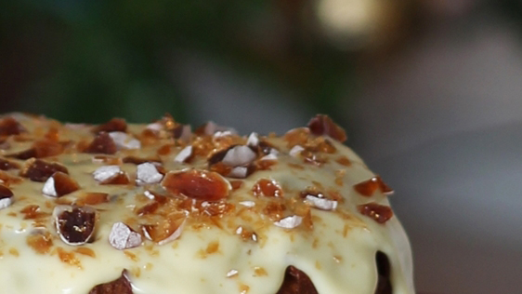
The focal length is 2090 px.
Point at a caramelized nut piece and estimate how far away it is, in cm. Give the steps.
Pixel: (197, 183)
Edge pixels: (163, 180), (231, 188)
Apparent span = sqrt((231 - 163)^2 + (188 - 180)^2) = 68 px
Actual span ≈ 1.8 cm
Distance = focal length * actual span / apparent span = 2090 * 1.8 / 68 = 55.3 cm
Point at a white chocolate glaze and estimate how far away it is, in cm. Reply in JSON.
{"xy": [167, 221], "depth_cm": 55.0}
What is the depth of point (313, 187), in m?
0.574
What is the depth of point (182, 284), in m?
0.540
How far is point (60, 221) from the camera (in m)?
0.544
